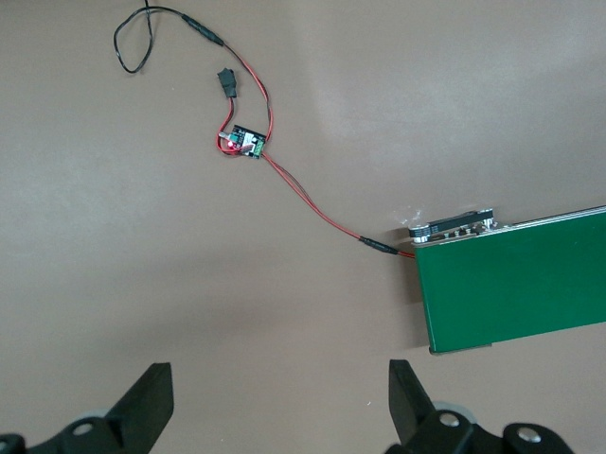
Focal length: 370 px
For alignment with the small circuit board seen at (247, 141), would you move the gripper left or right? left
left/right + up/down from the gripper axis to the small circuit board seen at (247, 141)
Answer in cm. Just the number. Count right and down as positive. (-7.3, -15.8)
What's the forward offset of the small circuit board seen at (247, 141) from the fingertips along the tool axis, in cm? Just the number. 37.3
